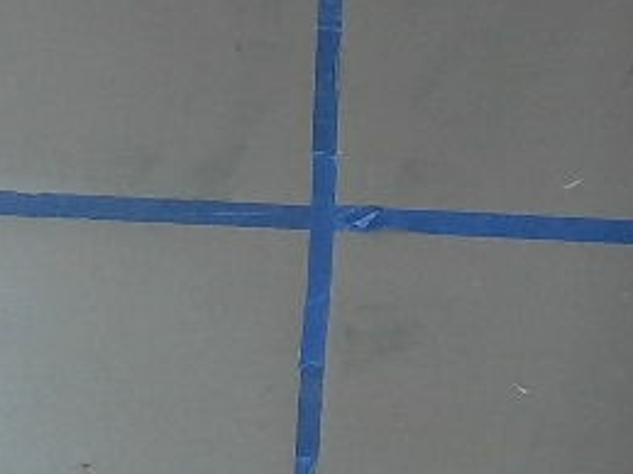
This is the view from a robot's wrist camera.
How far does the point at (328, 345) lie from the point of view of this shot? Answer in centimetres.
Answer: 46.8 centimeters.
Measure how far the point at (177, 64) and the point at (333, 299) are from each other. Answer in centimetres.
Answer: 11.4 centimeters.
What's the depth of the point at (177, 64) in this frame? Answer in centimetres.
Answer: 45.6 centimeters.
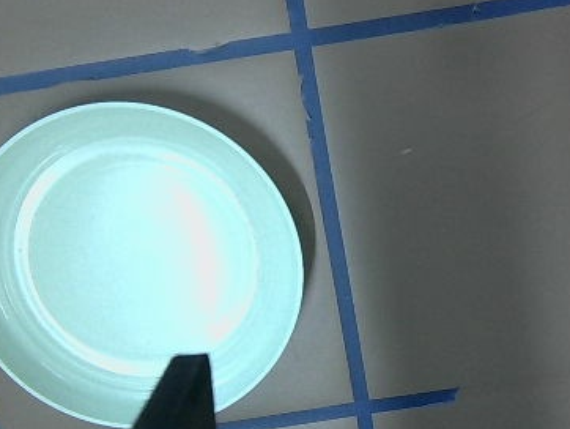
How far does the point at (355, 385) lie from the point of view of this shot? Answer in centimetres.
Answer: 47.1 centimeters.
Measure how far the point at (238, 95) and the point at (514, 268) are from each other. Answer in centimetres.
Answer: 19.5 centimeters.
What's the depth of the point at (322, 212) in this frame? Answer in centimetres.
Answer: 44.0 centimeters.
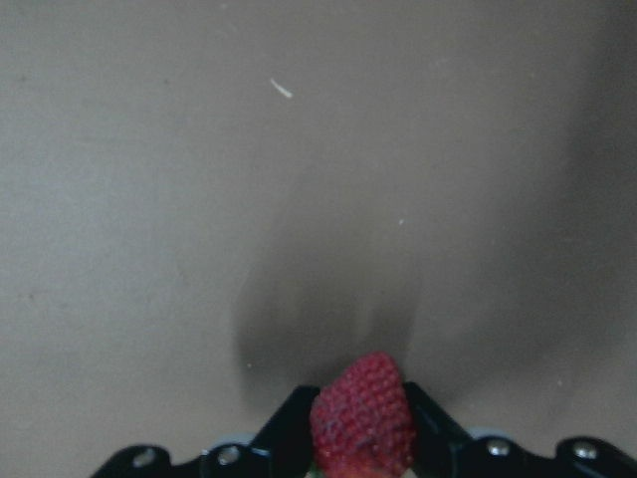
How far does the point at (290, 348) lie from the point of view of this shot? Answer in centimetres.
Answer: 14.1 centimeters.
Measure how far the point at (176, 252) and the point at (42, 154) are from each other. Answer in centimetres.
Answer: 4.2 centimeters.
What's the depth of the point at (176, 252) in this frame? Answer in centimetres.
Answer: 12.9 centimeters.
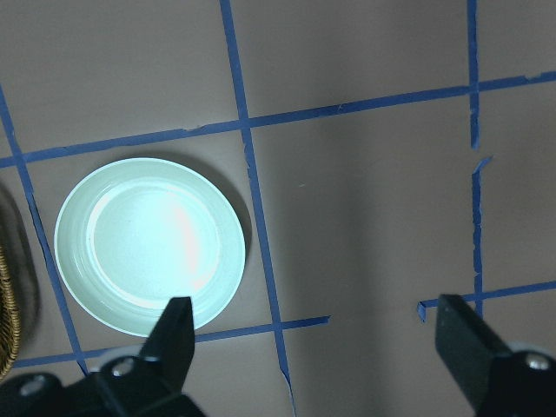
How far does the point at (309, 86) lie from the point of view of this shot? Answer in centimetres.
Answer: 40.7 centimeters.
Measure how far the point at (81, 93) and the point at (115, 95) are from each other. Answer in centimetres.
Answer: 3.3 centimeters.
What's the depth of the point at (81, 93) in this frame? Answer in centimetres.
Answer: 40.1 centimeters.
